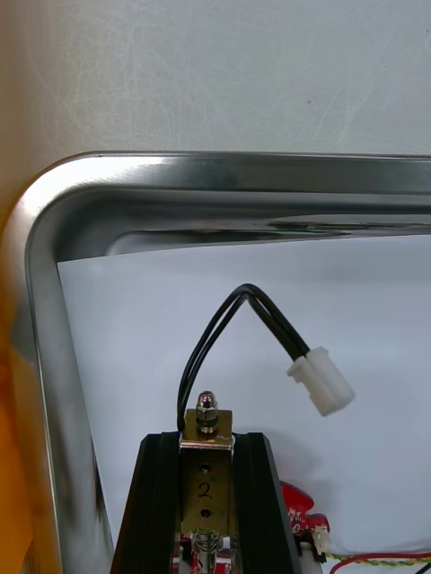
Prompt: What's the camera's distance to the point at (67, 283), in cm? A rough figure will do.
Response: About 14 centimeters

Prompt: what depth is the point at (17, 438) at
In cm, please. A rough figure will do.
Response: About 14 centimeters

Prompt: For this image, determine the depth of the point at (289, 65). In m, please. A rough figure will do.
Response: About 0.13 meters

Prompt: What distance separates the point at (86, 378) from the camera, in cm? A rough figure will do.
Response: About 16 centimeters

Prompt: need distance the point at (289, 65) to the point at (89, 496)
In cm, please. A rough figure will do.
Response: About 21 centimeters

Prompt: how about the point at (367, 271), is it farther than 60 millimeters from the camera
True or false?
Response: True

